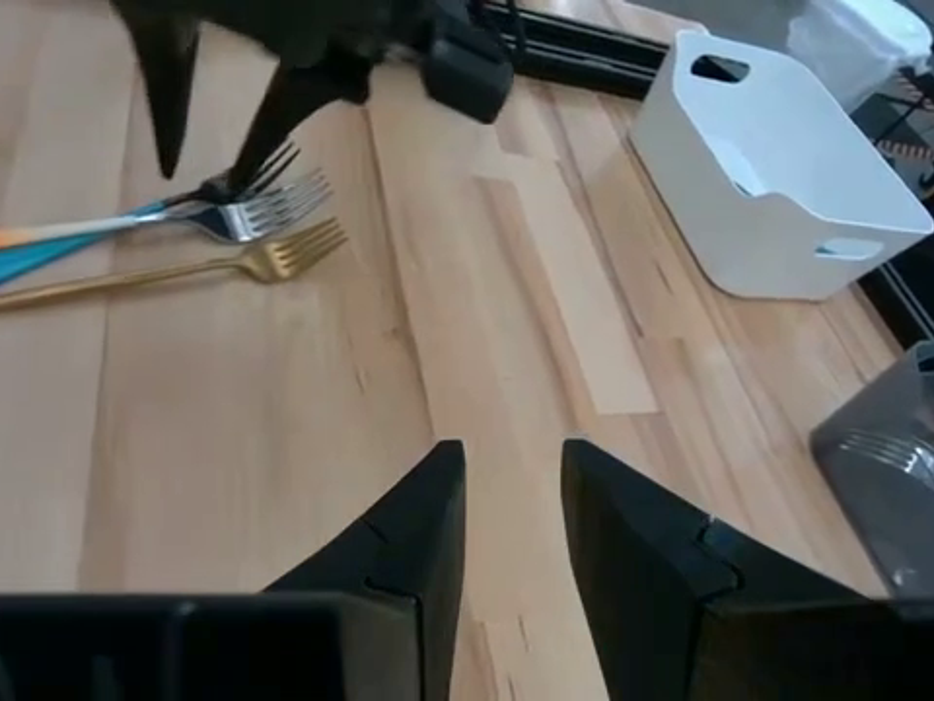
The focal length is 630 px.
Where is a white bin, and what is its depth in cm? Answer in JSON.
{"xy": [798, 213], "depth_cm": 36.9}
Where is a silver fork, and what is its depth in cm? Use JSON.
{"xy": [905, 454], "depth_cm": 31.4}
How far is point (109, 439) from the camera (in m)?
0.241
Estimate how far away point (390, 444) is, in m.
0.281
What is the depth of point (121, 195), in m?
0.306
